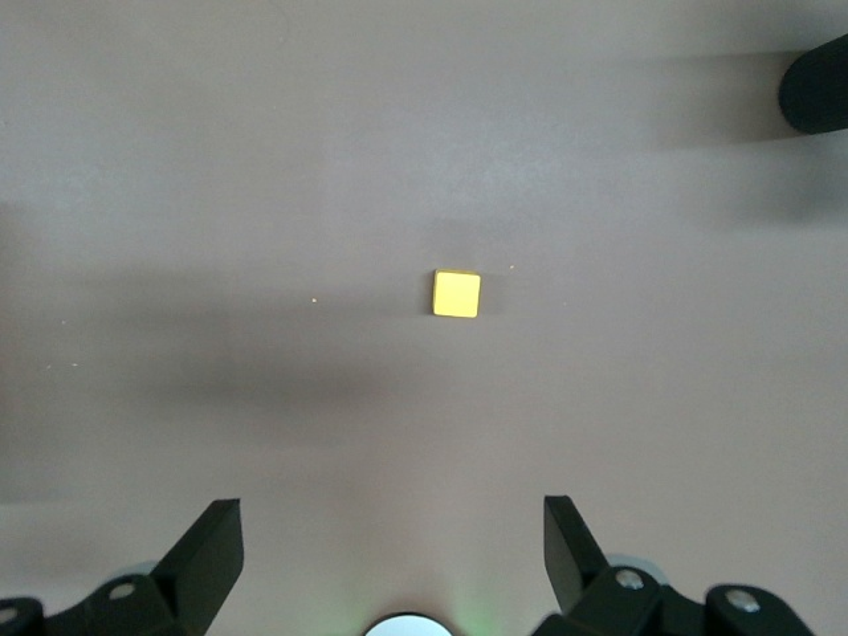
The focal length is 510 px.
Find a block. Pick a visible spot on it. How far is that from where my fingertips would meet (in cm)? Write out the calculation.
Where the fingertips would meet: pixel (393, 506), depth ≈ 16.4 cm
Block: pixel (457, 293), depth ≈ 59.5 cm
Forward = object depth − fingertip depth = 59.5 − 16.4 = 43.1 cm
Right of the fingertips ≈ 4.6 cm
Down from the fingertips ≈ -9.0 cm
Straight-line distance = √(forward² + right² + down²) = √(43.1² + 4.6² + (-9.0)²) = 44.3 cm
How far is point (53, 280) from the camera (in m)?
0.622
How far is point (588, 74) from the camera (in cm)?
59.1
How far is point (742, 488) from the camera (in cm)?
69.8
